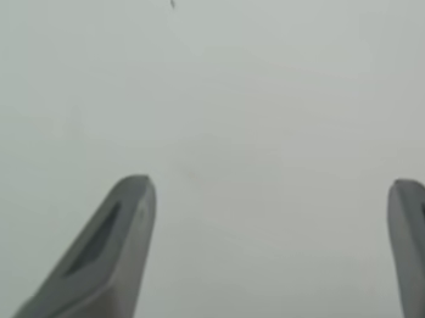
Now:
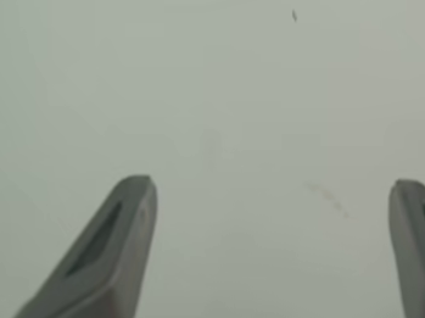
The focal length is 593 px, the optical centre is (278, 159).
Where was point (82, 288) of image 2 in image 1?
on the gripper
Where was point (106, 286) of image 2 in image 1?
on the gripper
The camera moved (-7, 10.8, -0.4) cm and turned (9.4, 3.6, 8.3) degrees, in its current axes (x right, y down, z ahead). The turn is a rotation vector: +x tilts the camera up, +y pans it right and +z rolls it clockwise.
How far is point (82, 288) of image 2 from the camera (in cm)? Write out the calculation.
Match in image 1: it moves with the camera, so can't triangulate
Depth: about 8.1 cm
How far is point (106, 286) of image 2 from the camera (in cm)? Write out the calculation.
Match in image 1: it moves with the camera, so can't triangulate
Depth: about 8.2 cm
